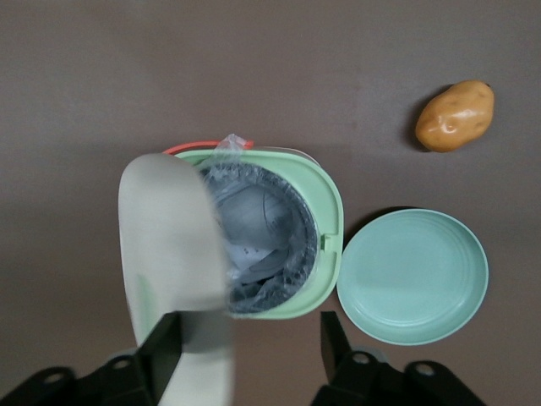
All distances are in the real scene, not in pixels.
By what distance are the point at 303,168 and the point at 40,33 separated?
43.3 centimetres

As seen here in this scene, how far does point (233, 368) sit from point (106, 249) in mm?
276

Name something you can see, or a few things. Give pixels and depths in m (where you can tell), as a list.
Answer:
- lid [172,246]: 0.150 m
- dark inner pot [261,238]

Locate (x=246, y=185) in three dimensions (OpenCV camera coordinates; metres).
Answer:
(-0.024, -0.016, 0.283)

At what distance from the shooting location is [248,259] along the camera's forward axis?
29.8 cm

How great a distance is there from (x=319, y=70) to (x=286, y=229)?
237mm

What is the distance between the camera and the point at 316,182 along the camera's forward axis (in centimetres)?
28.1

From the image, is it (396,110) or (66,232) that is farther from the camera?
(66,232)

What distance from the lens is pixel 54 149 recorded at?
0.48 metres

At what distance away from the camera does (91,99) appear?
455mm

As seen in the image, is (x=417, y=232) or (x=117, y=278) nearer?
(x=417, y=232)

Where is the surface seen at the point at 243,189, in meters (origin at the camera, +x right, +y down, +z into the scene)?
(-0.027, -0.013, 0.286)

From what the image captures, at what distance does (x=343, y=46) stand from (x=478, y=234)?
0.31m

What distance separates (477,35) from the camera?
1.285ft

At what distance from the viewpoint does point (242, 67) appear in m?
0.43

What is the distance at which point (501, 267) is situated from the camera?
17.57 inches

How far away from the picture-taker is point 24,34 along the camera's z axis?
1.462ft

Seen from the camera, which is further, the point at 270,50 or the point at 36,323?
the point at 36,323
